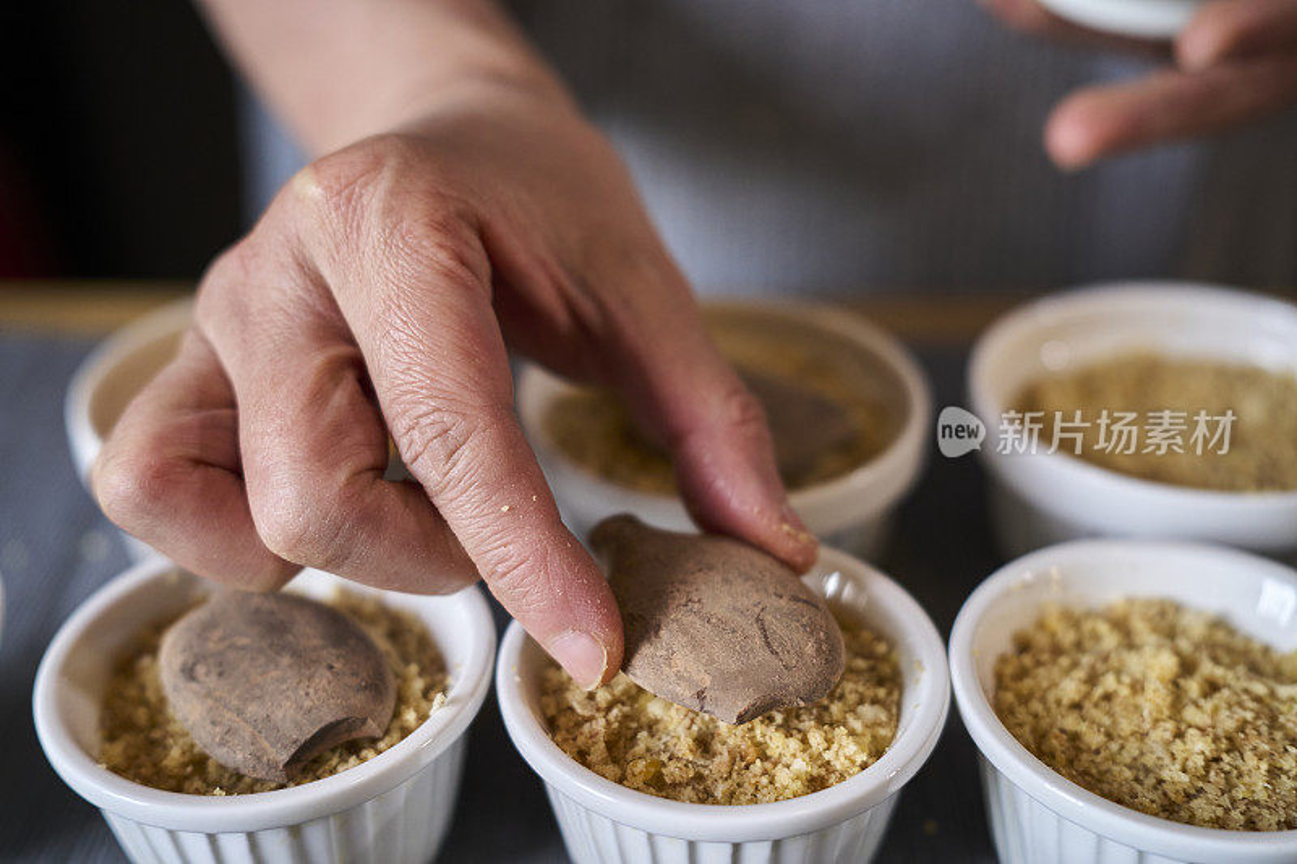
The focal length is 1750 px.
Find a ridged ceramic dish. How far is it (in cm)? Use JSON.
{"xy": [819, 503], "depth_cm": 35.2}
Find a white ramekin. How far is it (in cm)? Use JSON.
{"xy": [276, 819], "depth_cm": 27.9}
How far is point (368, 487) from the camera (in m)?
0.29
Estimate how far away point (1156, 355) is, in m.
0.42
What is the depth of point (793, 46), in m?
0.46
